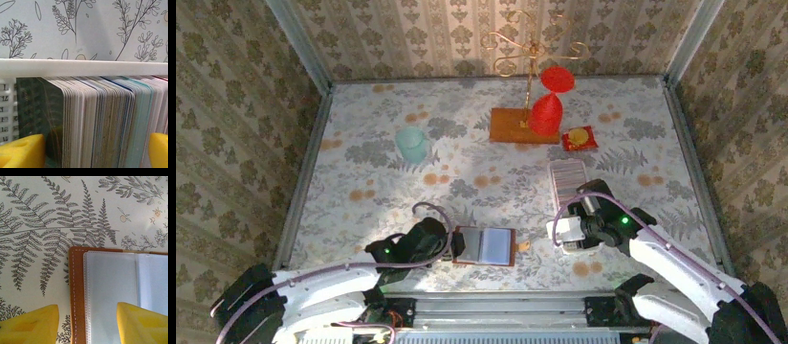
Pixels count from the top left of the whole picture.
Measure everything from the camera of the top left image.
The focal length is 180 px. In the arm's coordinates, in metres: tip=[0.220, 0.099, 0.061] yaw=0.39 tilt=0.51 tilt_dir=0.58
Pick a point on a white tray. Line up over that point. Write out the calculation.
White tray: pixel (84, 68)
Where the gripper would land: (97, 142)
Offset right in the picture ≈ 0.000 m
Offset up in the picture ≈ 0.037 m
Picture right, in the arm's axes = (cos(yaw), sin(yaw)) = (cos(0.39), sin(0.39)) = (0.925, 0.380)
Picture up, in the arm's axes = (-sin(yaw), cos(yaw)) = (-0.380, 0.925)
Move = offset right · picture right + offset up · picture up = 0.000 · (0.925, 0.380) + 0.037 · (-0.380, 0.925) = (-0.014, 0.034) m
New position = tip + move = (0.220, 0.099) + (-0.014, 0.034) = (0.206, 0.133) m
Distance to move = √((-0.014)² + 0.034²) = 0.037 m
Lined up already (within 0.02 m)? 0.037 ≥ 0.02, so no
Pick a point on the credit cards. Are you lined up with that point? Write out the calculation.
Credit cards: pixel (131, 124)
Where the gripper would land: (97, 142)
Offset right in the picture ≈ 0.017 m
Offset up in the picture ≈ 0.008 m
Picture right, in the arm's axes = (cos(yaw), sin(yaw)) = (cos(0.39), sin(0.39)) = (0.925, 0.380)
Picture up, in the arm's axes = (-sin(yaw), cos(yaw)) = (-0.380, 0.925)
Move = offset right · picture right + offset up · picture up = 0.017 · (0.925, 0.380) + 0.008 · (-0.380, 0.925) = (0.013, 0.014) m
New position = tip + move = (0.220, 0.099) + (0.013, 0.014) = (0.233, 0.113) m
Distance to move = √(0.013² + 0.014²) = 0.019 m
Lined up (within 0.02 m)? 0.019 < 0.02, so yes
